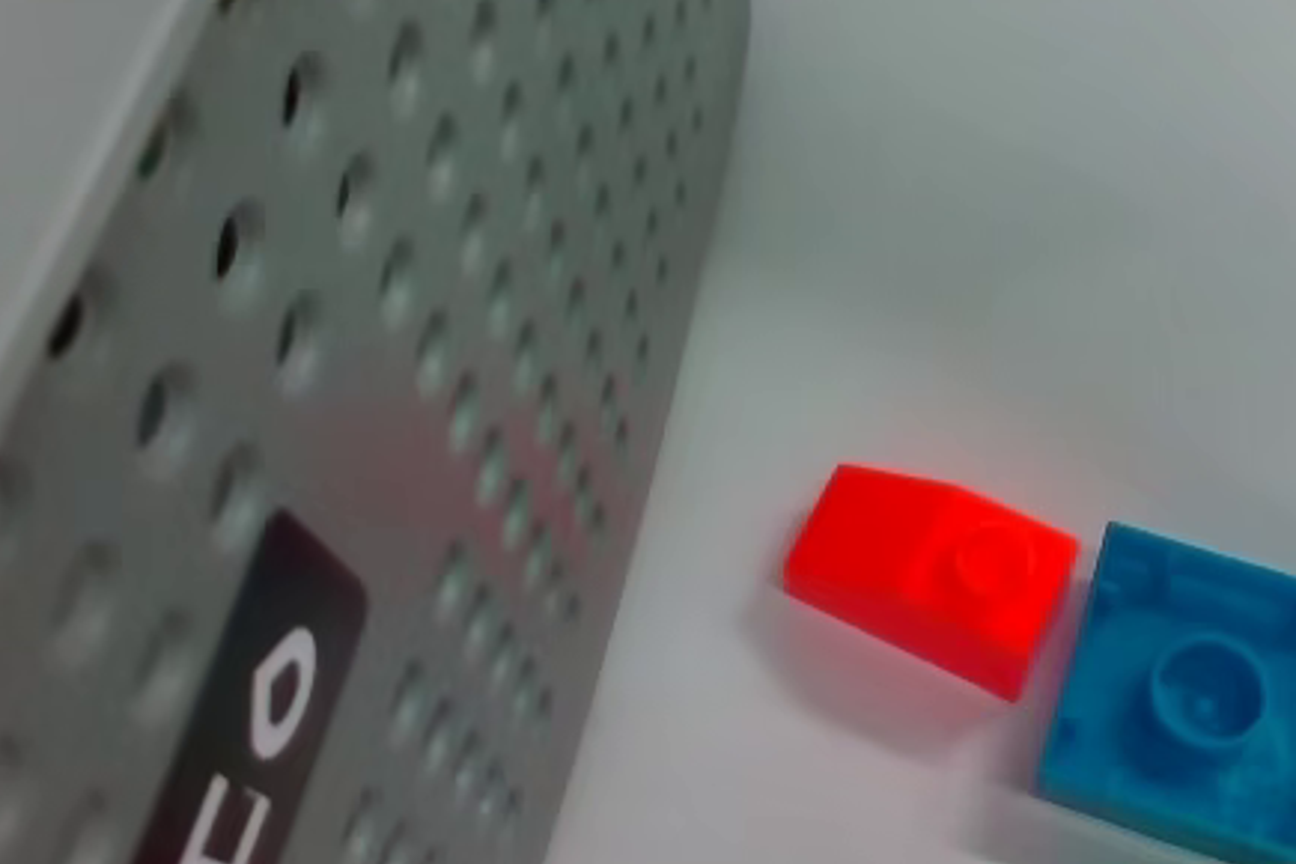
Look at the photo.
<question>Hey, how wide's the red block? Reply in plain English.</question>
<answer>To fit around the red block, the fingers should spread 2.1 centimeters.</answer>
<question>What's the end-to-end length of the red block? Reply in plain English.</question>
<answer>Lengthwise, the red block comes in at around 3.2 centimeters.</answer>
